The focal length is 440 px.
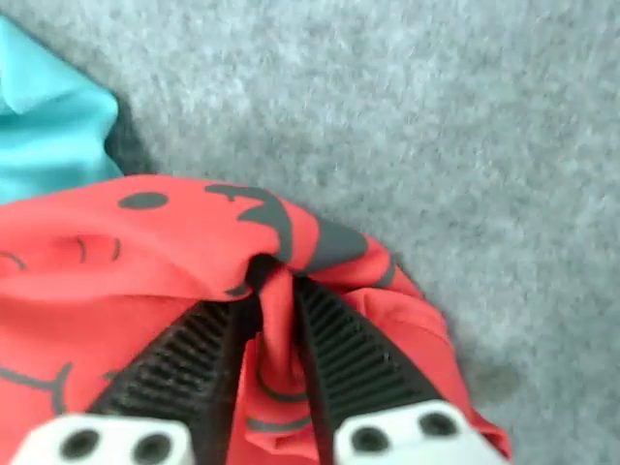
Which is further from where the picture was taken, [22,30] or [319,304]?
[22,30]

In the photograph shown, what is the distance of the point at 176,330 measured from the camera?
10.3cm

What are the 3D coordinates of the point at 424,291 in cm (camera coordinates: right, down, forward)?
(3.9, 2.1, 14.3)

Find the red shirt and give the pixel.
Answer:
[146,263]

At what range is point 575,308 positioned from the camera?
0.139 m

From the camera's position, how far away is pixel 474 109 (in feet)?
0.437

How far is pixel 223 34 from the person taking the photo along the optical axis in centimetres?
13.5

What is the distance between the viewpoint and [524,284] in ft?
0.458

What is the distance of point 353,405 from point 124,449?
0.041 m

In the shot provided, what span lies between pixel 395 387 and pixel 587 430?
0.101 m

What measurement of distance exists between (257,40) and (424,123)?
5.7 centimetres

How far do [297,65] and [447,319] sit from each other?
94 millimetres

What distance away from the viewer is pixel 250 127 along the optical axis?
140mm

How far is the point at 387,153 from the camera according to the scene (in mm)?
137

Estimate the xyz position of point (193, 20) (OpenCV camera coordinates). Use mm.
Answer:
(-34, -63, 135)

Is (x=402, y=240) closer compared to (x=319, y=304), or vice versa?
(x=319, y=304)

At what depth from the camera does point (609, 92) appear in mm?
131
